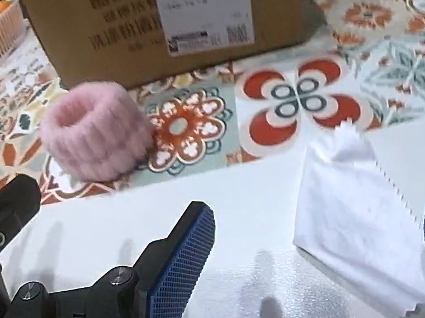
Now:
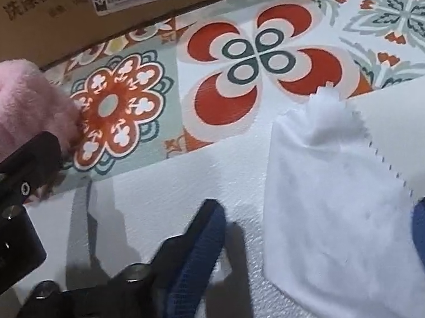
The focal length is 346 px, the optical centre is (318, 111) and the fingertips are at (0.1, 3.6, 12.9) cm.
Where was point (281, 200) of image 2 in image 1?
[309, 196]
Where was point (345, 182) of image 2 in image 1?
[356, 187]
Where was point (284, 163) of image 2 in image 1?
[313, 172]
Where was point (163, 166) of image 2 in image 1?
[223, 172]
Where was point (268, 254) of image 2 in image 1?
[298, 229]
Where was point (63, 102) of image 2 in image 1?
[144, 119]
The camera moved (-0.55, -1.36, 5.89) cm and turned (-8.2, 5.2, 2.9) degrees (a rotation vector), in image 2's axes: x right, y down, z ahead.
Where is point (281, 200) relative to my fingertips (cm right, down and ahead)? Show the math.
Match in image 1: (309, 196)
Lens distortion: small
Corrected for the turn = (309, 196) rotated by (8.2, -5.2, -2.9) degrees = (281, 146)
Shift in y = 146 - 200 = -54 px
Pixels from centre = 146 - 111 = 35 px
Depth = (focal length · move down - pixels from centre · move ahead) / shift = (346 · (-1.36) - 35 · 5.89) / (-54) = (-470.56 - 206.15) / (-54) = -676.71 / (-54) = 12.5 cm
Right of the camera = (x - centre x) · depth / focal length = (281 - 318) · 12.5 / 346 = -1.3 cm
Down from the camera = (y - centre y) · depth / focal length = (200 - 111) · 12.5 / 346 = 3.2 cm
From the fingertips = (right, down, depth) - fingertips = (-1.3, 3.2, 12.5) - (0.1, 3.6, 12.9) = (-1.4, -0.4, -0.4) cm
If I closed now, would that point be between the fingertips? yes
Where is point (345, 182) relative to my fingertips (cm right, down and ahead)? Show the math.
Match in image 1: (356, 187)
Lens distortion: small
Corrected for the turn = (356, 187) rotated by (8.2, -5.2, -2.9) degrees = (326, 135)
Shift in y = 135 - 182 = -47 px
Pixels from centre = 135 - 111 = 24 px
Depth = (focal length · move down - pixels from centre · move ahead) / shift = (346 · (-1.36) - 24 · 5.89) / (-47) = (-470.56 - 141.36) / (-47) = -611.92 / (-47) = 13.0 cm
Right of the camera = (x - centre x) · depth / focal length = (345 - 318) · 13.0 / 346 = 1.0 cm
Down from the camera = (y - centre y) · depth / focal length = (182 - 111) · 13.0 / 346 = 2.7 cm
From the fingertips = (right, down, depth) - fingertips = (1.0, 2.7, 13.0) - (0.1, 3.6, 12.9) = (0.9, -0.9, 0.1) cm
If I closed now, would that point be between the fingertips? yes
